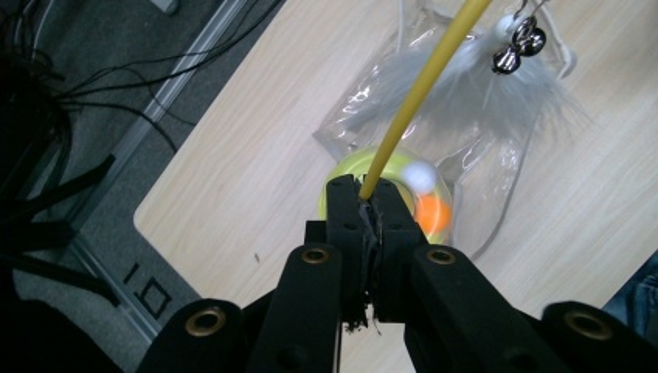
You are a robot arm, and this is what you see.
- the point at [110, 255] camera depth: 4 ft
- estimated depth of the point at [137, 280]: 4 ft
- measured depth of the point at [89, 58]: 5 ft
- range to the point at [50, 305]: 4 ft
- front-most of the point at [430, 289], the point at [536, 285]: The point at [430, 289]
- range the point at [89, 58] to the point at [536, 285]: 6 ft
